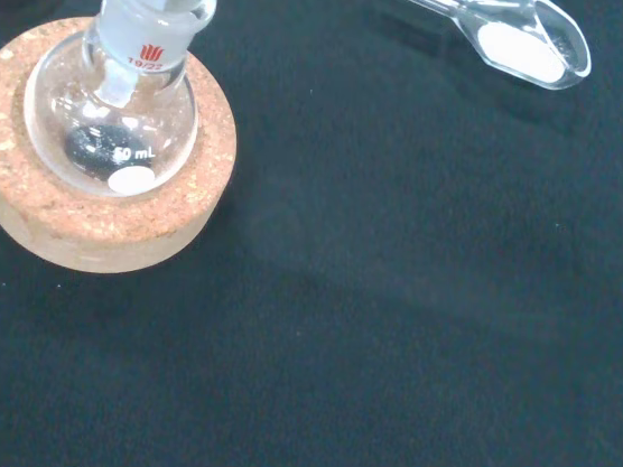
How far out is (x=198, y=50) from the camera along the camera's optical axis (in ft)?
0.87

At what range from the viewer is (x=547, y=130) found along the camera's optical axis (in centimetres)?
32.0

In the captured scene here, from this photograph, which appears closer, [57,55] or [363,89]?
[57,55]

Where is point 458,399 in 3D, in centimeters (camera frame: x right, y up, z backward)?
(5.4, -6.1, -25.1)

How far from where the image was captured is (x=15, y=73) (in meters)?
0.20

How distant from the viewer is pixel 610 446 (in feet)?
0.88

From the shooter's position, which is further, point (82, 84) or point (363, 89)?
point (363, 89)

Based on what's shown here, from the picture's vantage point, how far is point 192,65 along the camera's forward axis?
0.23 meters

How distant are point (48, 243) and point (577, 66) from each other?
0.25 meters

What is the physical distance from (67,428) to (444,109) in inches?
7.80

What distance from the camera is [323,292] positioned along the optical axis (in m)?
0.25

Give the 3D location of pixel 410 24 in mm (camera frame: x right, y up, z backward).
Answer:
(45, 95, -313)

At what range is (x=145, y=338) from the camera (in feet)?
0.71

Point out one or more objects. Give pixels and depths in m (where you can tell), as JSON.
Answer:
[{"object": "flask", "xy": [113, 132], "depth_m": 0.192}, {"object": "cork ring", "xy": [18, 206]}, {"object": "scoop", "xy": [514, 37], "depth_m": 0.319}]

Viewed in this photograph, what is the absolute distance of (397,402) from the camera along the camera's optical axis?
24.2 cm

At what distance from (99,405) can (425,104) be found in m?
0.18

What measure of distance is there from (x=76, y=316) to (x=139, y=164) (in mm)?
53
